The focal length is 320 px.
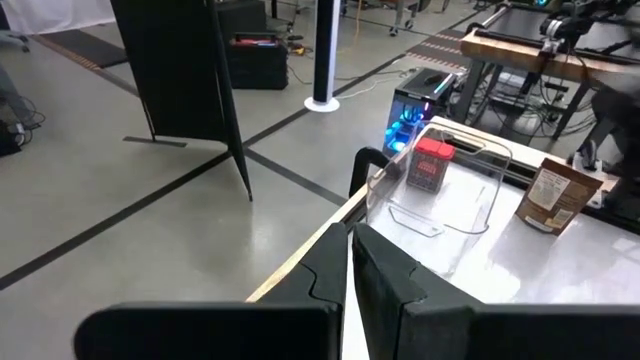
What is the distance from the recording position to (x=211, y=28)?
141.8cm

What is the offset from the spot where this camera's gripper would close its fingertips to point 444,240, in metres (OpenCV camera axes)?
(0.157, 0.060, 0.332)

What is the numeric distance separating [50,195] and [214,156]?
891mm

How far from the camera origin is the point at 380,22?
486.0cm

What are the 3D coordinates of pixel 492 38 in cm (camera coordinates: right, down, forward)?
(80.8, -68.5, 152.2)

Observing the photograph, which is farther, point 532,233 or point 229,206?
point 229,206

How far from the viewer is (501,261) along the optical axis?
19.32 inches

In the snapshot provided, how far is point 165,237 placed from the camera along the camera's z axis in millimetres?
1575

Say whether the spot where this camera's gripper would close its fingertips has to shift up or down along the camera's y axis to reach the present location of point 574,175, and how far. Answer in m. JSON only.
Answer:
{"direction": "up", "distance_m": 0.030}

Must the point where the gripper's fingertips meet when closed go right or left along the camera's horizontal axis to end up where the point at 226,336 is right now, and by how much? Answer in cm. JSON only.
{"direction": "left", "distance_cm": 2.0}

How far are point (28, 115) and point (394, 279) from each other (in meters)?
3.038

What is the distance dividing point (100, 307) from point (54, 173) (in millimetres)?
1070

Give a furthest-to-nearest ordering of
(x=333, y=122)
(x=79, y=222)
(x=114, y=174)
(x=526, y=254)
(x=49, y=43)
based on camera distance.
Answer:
(x=49, y=43), (x=333, y=122), (x=114, y=174), (x=79, y=222), (x=526, y=254)

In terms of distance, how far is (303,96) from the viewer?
9.418ft

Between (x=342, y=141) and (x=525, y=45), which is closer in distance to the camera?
(x=525, y=45)

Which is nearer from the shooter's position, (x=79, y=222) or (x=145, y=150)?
(x=79, y=222)

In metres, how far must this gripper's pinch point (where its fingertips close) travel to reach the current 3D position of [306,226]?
1.595

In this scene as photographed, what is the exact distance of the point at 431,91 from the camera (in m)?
1.797

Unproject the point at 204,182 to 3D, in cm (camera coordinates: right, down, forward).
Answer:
(-69.2, -0.3, 190.4)

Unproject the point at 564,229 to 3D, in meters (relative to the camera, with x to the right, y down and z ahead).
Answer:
(0.395, 0.076, 0.522)

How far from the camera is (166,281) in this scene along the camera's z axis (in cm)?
139.7

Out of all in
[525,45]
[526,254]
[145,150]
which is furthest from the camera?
[145,150]

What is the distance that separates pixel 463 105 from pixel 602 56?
0.567 metres

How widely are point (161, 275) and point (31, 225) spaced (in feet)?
2.527

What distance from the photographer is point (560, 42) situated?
1307mm

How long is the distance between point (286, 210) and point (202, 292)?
0.599 meters

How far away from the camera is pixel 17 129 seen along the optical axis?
2.099 m
